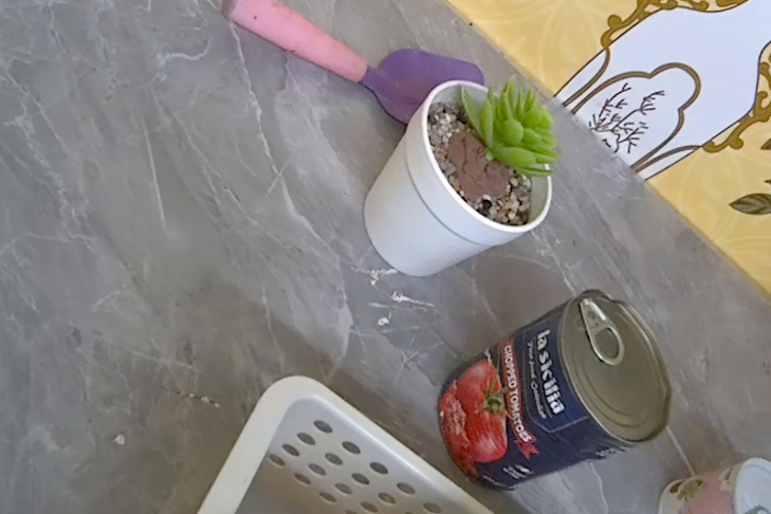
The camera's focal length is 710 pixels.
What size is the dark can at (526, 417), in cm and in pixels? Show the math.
Real span ≈ 12.2 cm
Edge pixels: (454, 459), (653, 345)
Span in the image = √((653 − 454)² + (459 − 345)²) = 229 px
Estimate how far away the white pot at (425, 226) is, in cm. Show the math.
Real span ≈ 7.5 cm
Edge pixels: (404, 135), (490, 248)
Span in the image = √((490 − 404)² + (248 − 135)²) = 142 px
Depth = focal length × real span ÷ span in the image = 710 × 7.5 ÷ 142 = 37.5 cm
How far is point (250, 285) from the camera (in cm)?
38.1
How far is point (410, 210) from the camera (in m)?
0.40
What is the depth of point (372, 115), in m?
0.49
